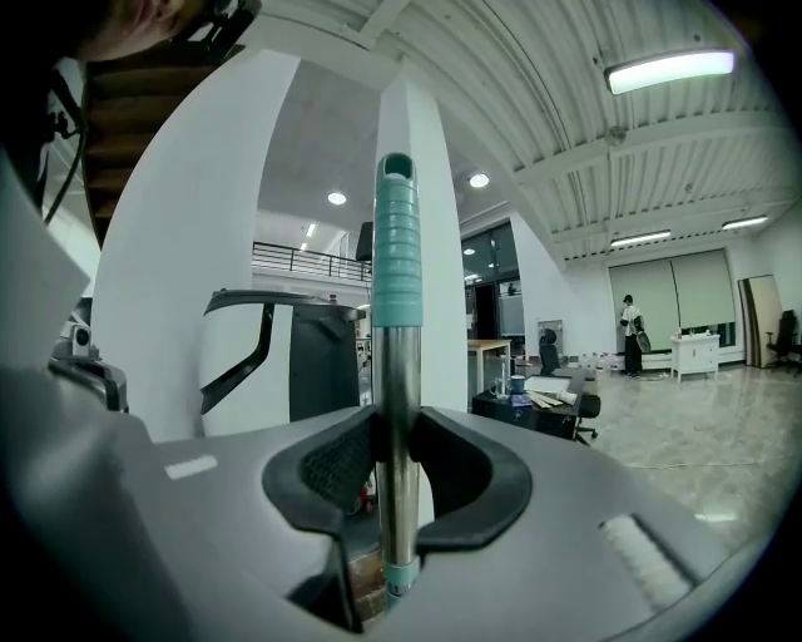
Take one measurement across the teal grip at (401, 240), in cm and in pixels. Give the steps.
True size ≈ 2.5 cm
Edges: (374, 240), (420, 240)
Size in the image = 420 − 374 = 46 px
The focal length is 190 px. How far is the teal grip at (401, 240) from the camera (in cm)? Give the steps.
Depth = focal length × true size / size in the image = 190 × 2.5 / 46 = 10.3 cm
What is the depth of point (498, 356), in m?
6.02
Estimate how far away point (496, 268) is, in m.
6.16
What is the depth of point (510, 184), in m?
1.59
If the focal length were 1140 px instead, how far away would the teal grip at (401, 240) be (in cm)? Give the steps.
Depth = focal length × true size / size in the image = 1140 × 2.5 / 46 = 62.0 cm
